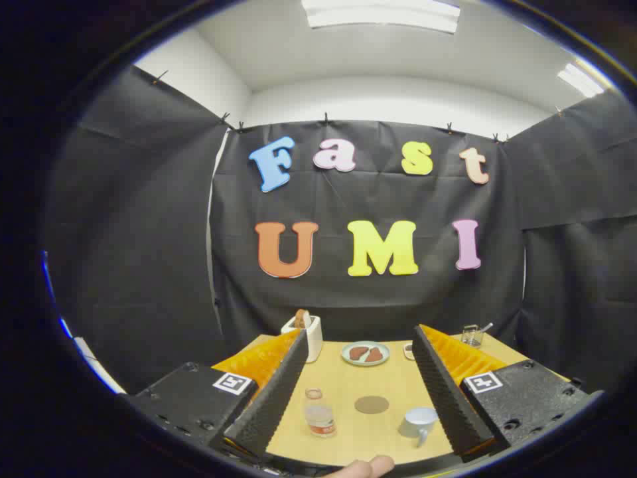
[request] What's the distance from my viewpoint to the surface at <523, 358>? Reply in plain English.
[reply] Looks like 399mm.
[request] What's the distance from my viewpoint to the surface at <389, 282>? Reply in plain English.
[reply] Looks like 985mm.
[request] What's the distance from my viewpoint to the surface at <459, 148>? Reply in plain English.
[reply] Looks like 1046mm.
[request] What's the distance from my viewpoint to the surface at <315, 265>? Reply in plain English.
[reply] Looks like 1041mm.
[request] What's the distance from my viewpoint to the surface at <515, 261>? Reply in plain English.
[reply] Looks like 881mm.
[request] What's the distance from my viewpoint to the surface at <324, 116>? Reply in plain English.
[reply] Looks like 1201mm.
[request] At what distance from the camera does the surface at <451, 139> appear? Reply in plain English.
[reply] It's 1063mm away.
[request] How much is the distance from the surface at <515, 261> to the surface at <523, 358>? Reply in plain English.
[reply] About 737mm.
